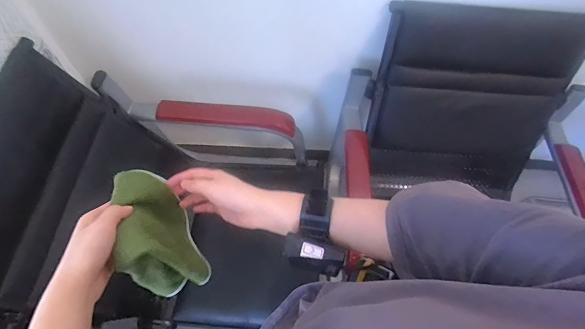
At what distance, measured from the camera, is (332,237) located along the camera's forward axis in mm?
398

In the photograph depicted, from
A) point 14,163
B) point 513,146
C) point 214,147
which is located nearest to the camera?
point 14,163

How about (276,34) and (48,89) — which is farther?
(276,34)

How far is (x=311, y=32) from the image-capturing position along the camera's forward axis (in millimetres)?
1021

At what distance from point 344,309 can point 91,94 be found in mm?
810

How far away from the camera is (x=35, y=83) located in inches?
27.75

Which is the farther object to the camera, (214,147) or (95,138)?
(214,147)

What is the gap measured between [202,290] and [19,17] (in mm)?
759

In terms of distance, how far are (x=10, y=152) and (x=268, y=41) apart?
74.0 centimetres

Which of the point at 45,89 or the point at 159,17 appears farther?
the point at 159,17

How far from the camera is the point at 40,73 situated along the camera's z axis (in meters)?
0.72

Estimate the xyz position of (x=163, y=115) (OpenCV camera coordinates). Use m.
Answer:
(-0.367, -0.140, 0.955)

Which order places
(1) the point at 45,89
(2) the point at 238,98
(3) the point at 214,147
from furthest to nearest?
(3) the point at 214,147 → (2) the point at 238,98 → (1) the point at 45,89

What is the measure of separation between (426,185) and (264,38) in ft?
2.80

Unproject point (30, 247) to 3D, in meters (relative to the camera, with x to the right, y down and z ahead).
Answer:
(-0.503, 0.159, 0.648)

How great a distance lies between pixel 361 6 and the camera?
0.93 meters

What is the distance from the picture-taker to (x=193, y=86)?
3.898 ft

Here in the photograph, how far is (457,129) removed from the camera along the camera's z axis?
993mm

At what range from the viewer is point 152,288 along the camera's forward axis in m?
0.42

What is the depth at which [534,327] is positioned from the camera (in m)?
0.19

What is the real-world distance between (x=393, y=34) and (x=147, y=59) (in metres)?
0.77

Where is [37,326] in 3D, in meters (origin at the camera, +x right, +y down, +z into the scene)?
(-0.213, 0.136, 0.282)

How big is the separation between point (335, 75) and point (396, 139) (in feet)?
0.92
